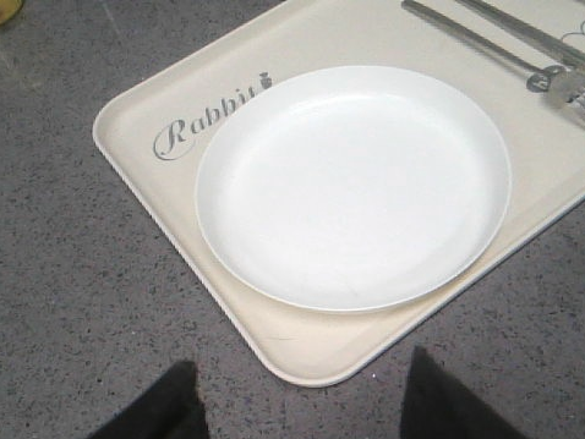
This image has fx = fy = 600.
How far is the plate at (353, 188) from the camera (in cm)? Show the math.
Actual size ≈ 18.1 cm
Edges: (196, 188), (509, 188)
Apparent size = 509 − 196 = 313 px
Distance from the camera = focal length × actual size ÷ apparent size = 600 × 18.1 ÷ 313 = 34.7 cm
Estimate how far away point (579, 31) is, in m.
0.41
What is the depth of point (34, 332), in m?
0.34
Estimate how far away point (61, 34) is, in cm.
49.3
